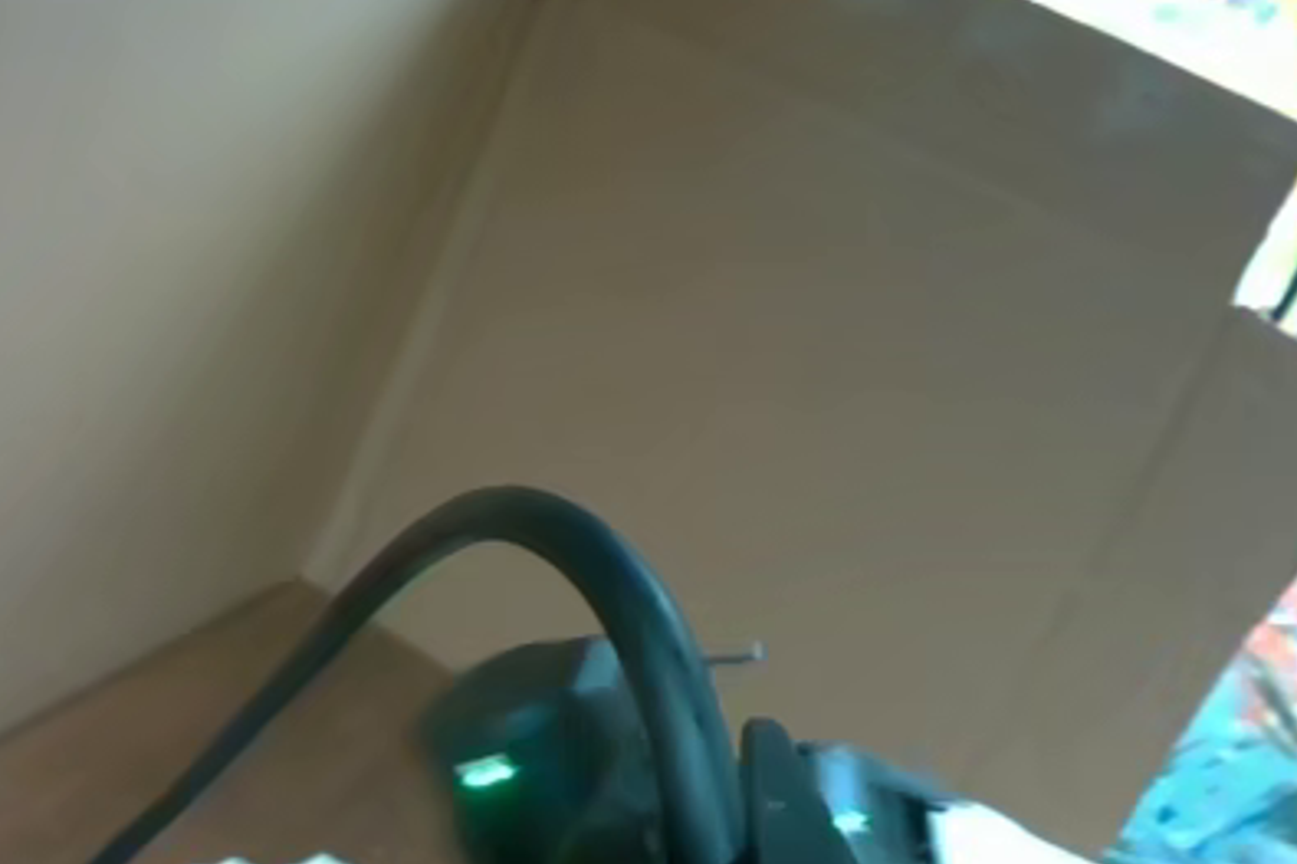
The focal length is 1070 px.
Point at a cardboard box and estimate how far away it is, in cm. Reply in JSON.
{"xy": [914, 287], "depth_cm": 87.8}
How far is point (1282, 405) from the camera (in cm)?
81.4
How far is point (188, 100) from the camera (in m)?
0.62
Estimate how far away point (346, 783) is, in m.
0.86
